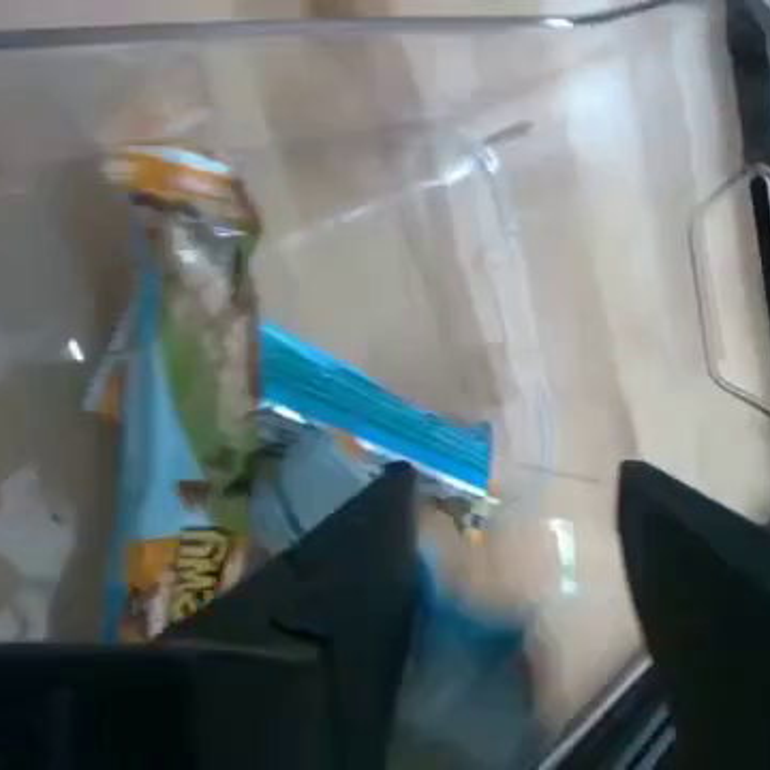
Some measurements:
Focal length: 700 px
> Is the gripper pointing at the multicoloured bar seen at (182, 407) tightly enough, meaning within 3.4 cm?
No.
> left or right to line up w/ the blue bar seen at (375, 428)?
Left.
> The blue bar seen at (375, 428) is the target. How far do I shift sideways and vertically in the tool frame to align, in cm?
Left: 3.7 cm, then down: 2.7 cm.
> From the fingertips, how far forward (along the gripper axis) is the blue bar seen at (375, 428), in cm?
8.5 cm.
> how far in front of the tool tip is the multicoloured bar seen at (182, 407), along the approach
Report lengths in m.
0.050 m.
